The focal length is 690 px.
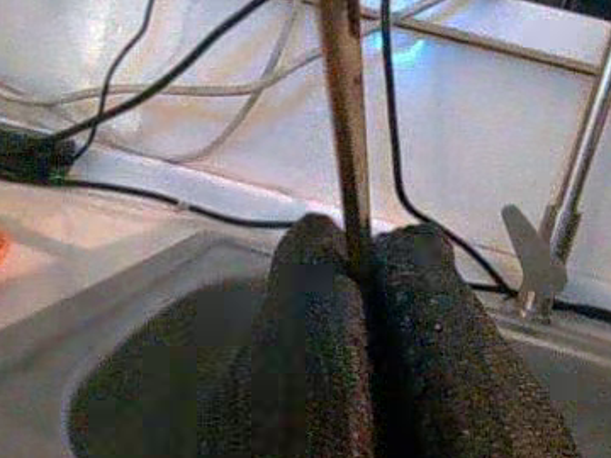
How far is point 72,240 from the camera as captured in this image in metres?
0.420

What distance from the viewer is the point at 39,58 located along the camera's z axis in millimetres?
588

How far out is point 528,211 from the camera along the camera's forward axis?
56.1 cm

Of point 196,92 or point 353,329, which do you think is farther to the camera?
point 196,92

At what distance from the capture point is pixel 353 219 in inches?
3.39

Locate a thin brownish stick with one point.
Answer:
(333, 26)

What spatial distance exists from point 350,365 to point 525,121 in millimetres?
527

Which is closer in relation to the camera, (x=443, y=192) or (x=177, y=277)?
(x=177, y=277)

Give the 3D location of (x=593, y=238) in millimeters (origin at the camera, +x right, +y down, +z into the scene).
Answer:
(240, 8, 564)

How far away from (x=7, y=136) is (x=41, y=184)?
0.176 feet

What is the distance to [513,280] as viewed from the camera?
545 millimetres

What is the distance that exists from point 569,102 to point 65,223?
1.309 feet

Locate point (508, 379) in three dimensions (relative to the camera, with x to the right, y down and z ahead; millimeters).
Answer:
(19, 14, 65)

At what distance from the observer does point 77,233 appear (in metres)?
0.437

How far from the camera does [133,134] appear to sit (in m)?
0.587

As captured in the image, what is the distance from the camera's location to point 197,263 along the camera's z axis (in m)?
0.440

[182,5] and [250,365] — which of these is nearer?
[250,365]

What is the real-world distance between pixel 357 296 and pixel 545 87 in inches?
20.51
